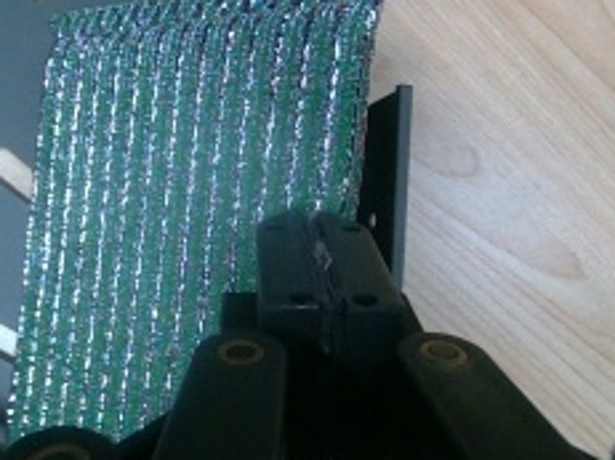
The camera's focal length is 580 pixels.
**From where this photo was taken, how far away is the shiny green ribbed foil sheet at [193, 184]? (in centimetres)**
About 13.4 cm.

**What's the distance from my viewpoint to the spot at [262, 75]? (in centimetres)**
About 12.4 cm.

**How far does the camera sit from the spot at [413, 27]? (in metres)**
About 0.179 m.

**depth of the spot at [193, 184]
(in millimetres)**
About 134 mm.

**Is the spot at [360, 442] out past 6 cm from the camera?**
Yes.

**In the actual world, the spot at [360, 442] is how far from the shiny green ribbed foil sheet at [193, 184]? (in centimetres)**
About 7.4 cm.

